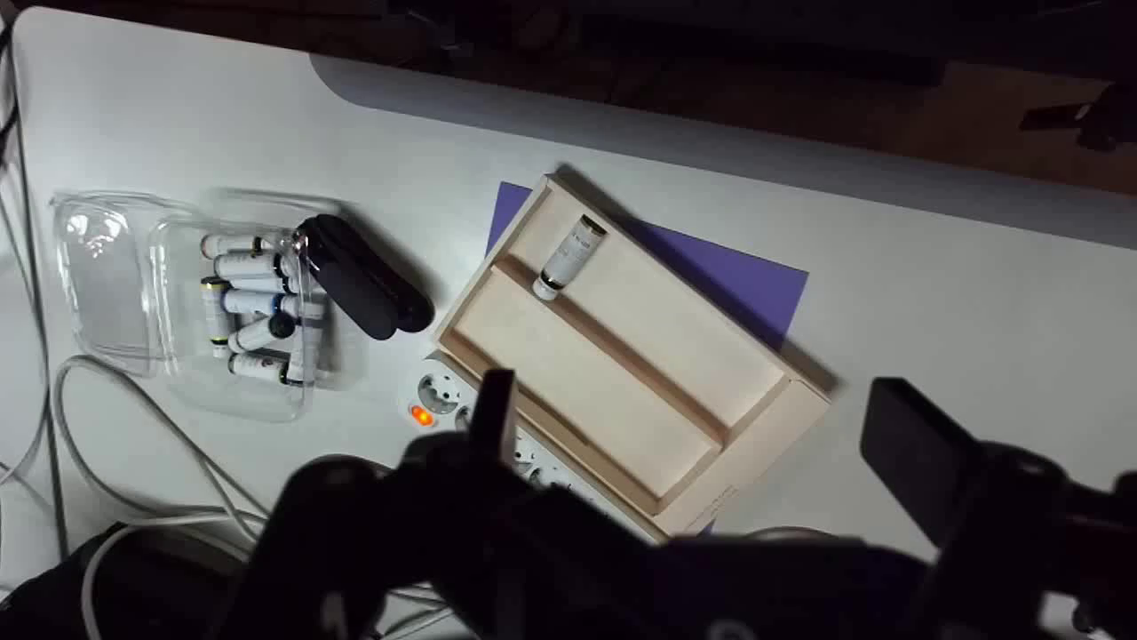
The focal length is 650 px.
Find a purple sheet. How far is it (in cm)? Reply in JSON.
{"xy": [738, 276], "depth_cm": 51.3}
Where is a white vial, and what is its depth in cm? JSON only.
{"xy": [574, 252], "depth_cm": 51.5}
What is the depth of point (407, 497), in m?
0.11
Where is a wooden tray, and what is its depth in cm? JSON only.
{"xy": [747, 449], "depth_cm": 53.2}
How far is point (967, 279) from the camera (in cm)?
47.7
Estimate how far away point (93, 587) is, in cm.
69.2
